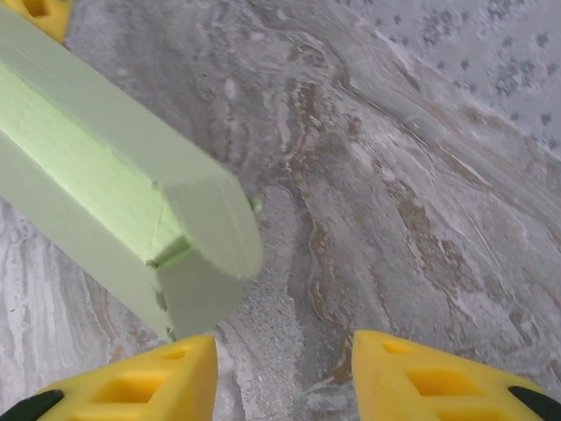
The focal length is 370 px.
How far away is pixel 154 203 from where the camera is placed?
0.339 feet

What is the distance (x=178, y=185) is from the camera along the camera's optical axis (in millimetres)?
102

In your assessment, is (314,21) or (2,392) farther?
(314,21)

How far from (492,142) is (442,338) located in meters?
0.248

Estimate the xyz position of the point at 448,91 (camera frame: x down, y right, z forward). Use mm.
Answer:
(-147, 207, 449)

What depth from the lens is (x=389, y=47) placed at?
48.9 centimetres

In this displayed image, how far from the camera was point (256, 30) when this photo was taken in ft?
1.527

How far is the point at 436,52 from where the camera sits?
0.481m

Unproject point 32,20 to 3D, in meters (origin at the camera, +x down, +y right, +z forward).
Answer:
(-0.082, -0.107, 0.156)

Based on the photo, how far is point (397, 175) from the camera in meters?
0.353

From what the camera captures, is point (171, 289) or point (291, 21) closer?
point (171, 289)

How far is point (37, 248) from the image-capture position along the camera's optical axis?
0.260 m

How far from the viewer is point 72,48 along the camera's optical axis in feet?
1.288

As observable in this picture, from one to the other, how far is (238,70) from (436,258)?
286 mm

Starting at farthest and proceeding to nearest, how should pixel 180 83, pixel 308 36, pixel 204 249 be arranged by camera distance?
pixel 308 36, pixel 180 83, pixel 204 249

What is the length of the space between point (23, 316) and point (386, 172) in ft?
1.023

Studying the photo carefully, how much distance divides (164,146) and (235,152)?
0.231m

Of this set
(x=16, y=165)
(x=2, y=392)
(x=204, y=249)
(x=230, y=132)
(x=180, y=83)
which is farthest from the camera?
(x=180, y=83)

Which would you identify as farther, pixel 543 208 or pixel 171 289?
pixel 543 208

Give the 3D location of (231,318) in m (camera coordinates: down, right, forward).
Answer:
(0.075, -0.034, 0.253)

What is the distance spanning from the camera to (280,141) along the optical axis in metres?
0.358

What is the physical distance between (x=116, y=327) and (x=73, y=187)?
159mm

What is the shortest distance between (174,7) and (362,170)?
13.00 inches
